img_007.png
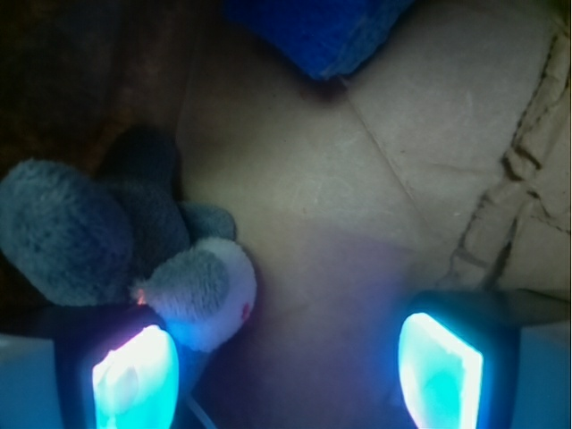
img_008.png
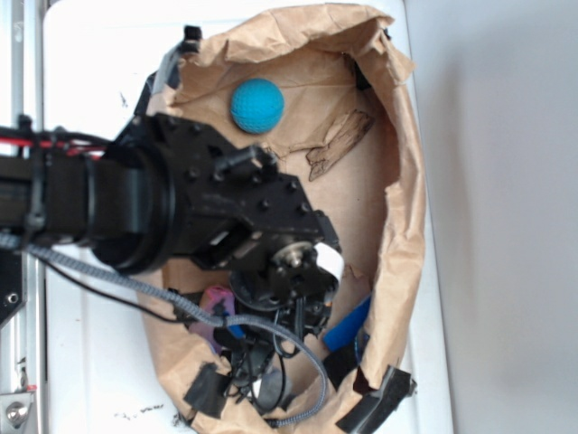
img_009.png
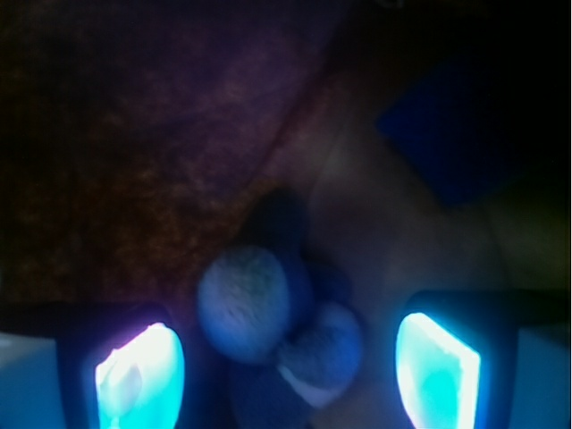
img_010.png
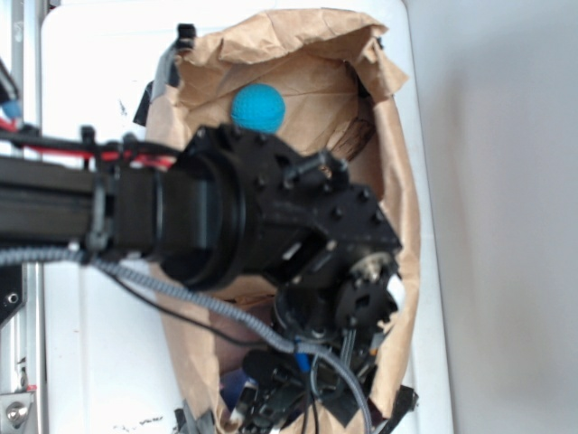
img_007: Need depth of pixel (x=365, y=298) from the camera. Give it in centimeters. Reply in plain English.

Roughly 7.8 centimetres from the viewpoint.

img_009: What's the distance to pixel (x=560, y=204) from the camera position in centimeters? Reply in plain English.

Close to 7.3 centimetres.

